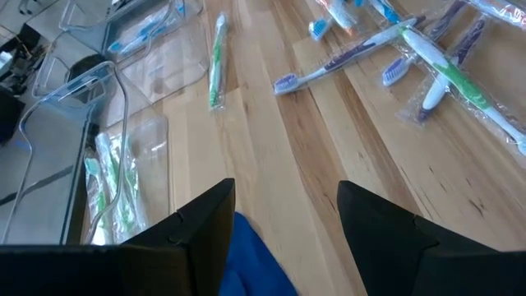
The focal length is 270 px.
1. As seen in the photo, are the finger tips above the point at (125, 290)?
yes
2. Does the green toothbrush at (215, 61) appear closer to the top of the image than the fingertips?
yes
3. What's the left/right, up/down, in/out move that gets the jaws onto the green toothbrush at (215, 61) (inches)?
3.4 in left, then 1.8 in up, then 12.9 in forward
